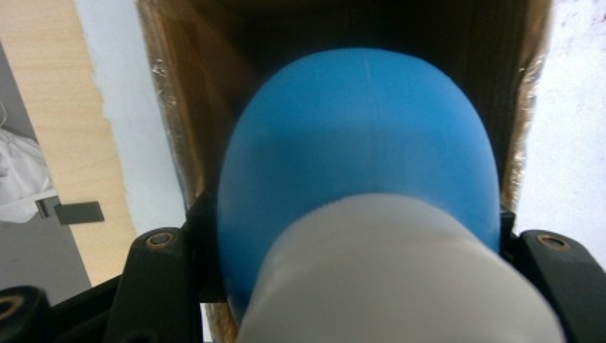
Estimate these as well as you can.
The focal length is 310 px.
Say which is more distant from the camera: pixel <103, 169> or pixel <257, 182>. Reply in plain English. Comparing how far pixel <103, 169> and pixel <257, 182> are from the camera, the farther is pixel <103, 169>.
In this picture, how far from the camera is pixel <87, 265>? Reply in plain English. The camera is separated from pixel <87, 265> by 324 millimeters.
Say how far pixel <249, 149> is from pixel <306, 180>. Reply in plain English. Going straight from pixel <249, 149> to pixel <306, 180> covers 18 millimeters.
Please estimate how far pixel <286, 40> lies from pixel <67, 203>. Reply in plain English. The direct distance between pixel <286, 40> and pixel <67, 203> works out to 263 millimeters.
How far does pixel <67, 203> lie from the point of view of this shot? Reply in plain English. Pixel <67, 203> is at a depth of 300 millimeters.
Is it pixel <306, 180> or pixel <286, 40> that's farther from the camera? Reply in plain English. Comparing pixel <286, 40> and pixel <306, 180>, the more distant object is pixel <286, 40>.
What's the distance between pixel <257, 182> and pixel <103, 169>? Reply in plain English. distance from pixel <257, 182> to pixel <103, 169> is roughly 268 millimeters
